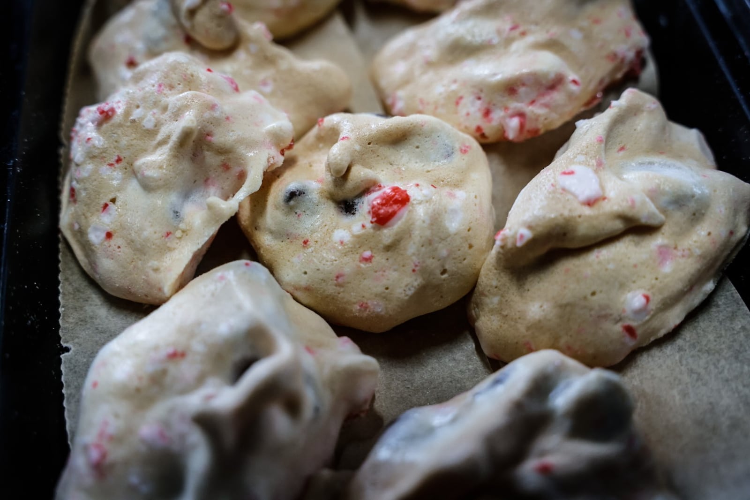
[INFO] the meringue cookie at pixel (x=375, y=219) span across: 52 millimetres.
[INFO] the meringue cookie at pixel (x=375, y=219) camera range: 175 millimetres.
